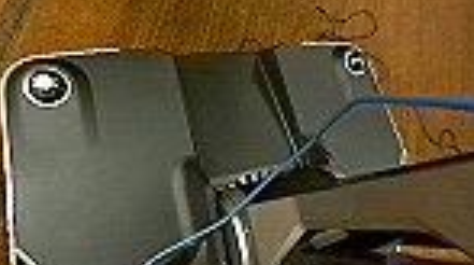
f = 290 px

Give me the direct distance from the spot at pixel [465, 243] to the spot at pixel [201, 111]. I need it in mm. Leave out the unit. 403
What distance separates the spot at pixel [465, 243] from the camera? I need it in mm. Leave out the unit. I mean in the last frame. 130
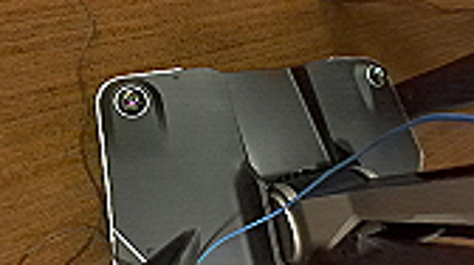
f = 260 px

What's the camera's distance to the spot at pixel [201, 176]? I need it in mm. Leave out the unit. 421
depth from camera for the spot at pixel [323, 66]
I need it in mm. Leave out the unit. 574
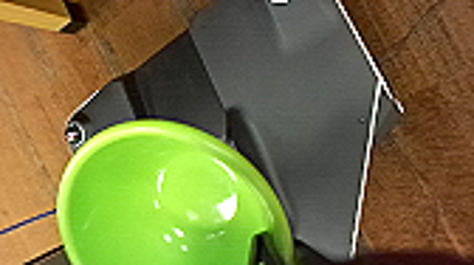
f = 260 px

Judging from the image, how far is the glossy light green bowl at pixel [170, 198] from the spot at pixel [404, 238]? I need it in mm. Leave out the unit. 747
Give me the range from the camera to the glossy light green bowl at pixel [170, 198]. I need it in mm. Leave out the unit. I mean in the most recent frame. 160
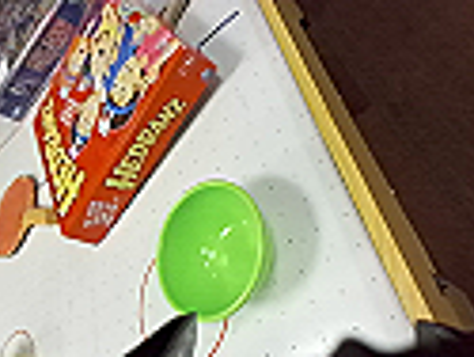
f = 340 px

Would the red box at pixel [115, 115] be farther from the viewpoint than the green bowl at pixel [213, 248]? Yes.
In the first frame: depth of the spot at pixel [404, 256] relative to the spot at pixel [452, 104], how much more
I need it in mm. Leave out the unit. 46
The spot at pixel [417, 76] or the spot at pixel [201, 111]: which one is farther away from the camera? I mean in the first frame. spot at pixel [417, 76]
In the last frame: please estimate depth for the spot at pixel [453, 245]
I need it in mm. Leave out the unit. 872
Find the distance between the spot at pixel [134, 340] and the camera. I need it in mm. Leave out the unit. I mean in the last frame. 370
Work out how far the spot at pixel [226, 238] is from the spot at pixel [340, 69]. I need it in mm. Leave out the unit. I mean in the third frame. 311
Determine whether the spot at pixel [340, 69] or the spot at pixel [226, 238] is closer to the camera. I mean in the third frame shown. spot at pixel [226, 238]
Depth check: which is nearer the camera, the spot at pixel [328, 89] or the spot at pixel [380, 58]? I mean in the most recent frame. spot at pixel [328, 89]
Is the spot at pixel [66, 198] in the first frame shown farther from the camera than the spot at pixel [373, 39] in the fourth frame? No.
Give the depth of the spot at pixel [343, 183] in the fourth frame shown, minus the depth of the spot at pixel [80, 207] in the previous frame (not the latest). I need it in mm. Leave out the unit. 129
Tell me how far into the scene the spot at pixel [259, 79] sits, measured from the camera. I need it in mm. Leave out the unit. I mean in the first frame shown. 556
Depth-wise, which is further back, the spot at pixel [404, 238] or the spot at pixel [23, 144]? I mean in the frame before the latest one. spot at pixel [23, 144]
